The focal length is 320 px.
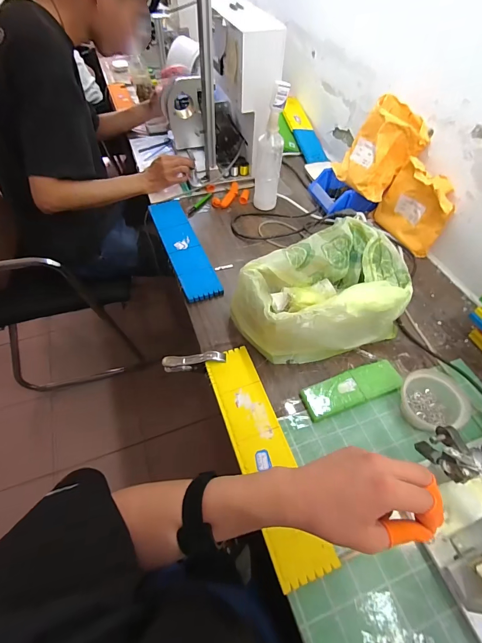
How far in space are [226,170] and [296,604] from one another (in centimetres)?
93.6

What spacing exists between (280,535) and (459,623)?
23.3cm

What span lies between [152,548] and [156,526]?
0.063ft

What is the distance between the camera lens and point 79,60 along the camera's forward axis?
1359 millimetres

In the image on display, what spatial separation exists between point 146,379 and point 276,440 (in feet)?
3.013

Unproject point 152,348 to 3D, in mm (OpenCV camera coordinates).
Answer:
(-385, 116, 1396)

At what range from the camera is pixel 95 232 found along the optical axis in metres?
0.969

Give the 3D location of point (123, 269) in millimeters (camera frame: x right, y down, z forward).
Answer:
(-353, -156, 965)

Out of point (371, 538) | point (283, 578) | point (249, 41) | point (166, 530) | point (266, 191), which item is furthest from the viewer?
point (266, 191)

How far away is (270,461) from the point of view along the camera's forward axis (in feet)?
1.585

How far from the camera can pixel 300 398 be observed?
1.827 feet

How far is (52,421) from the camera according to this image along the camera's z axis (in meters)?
1.188

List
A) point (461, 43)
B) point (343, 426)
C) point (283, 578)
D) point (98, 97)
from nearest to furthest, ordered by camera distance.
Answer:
point (283, 578), point (343, 426), point (461, 43), point (98, 97)

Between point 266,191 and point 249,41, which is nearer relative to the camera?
point 249,41

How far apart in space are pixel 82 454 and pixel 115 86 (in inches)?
57.13

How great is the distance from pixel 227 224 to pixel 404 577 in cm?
75.4

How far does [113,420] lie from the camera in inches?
47.87

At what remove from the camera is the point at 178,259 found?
0.739m

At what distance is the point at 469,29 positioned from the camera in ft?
1.890

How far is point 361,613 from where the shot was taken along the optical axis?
0.391m

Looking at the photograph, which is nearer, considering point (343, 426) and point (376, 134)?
point (343, 426)

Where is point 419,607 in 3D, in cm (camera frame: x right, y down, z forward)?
(22.0, 35.2, 39.6)

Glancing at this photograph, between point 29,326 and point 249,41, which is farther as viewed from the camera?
point 29,326
